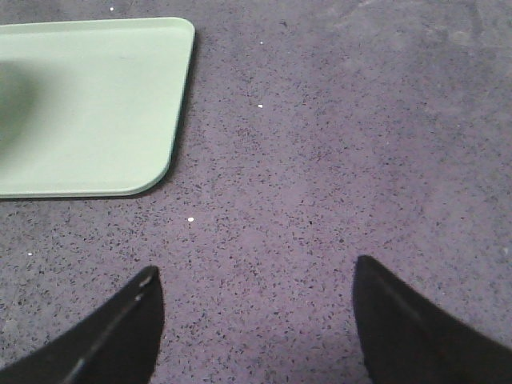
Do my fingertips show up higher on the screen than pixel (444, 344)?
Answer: Yes.
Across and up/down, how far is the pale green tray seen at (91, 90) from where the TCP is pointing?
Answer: Left: 176 mm, up: 16 mm.
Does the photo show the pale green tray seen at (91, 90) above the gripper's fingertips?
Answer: Yes.
